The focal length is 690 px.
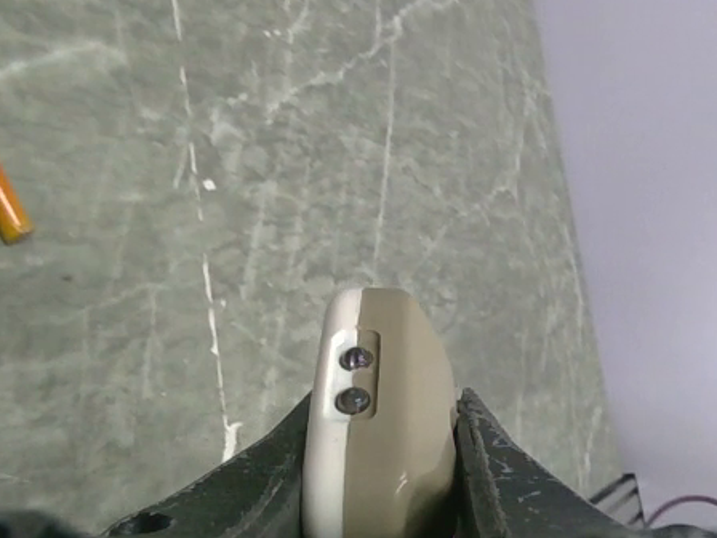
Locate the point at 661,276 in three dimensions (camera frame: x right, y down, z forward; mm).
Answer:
(369, 8, 807)

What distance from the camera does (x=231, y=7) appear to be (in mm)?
412

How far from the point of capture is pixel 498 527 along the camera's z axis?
7.3 cm

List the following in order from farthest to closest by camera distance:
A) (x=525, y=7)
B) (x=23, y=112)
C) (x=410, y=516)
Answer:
(x=525, y=7), (x=23, y=112), (x=410, y=516)

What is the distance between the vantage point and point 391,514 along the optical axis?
0.091m

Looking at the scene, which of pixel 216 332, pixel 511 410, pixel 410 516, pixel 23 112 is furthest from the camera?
pixel 511 410

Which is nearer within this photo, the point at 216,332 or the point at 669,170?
the point at 216,332

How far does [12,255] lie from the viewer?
0.899 ft

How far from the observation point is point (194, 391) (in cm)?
32.4

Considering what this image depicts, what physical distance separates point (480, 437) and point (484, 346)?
0.470m

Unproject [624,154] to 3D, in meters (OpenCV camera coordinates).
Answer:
(0.335, -0.144, 0.848)

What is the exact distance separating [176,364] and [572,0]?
31.43 inches

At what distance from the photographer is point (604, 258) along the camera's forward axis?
0.851m

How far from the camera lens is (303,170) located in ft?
1.409

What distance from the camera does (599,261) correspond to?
85.5 cm

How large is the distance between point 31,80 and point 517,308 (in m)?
0.460

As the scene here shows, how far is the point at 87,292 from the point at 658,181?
719mm

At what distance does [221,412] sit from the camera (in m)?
0.333

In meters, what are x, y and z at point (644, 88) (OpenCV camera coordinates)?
(0.356, -0.224, 0.842)

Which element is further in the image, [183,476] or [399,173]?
[399,173]

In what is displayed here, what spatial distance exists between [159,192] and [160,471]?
0.419ft

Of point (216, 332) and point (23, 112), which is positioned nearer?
point (23, 112)
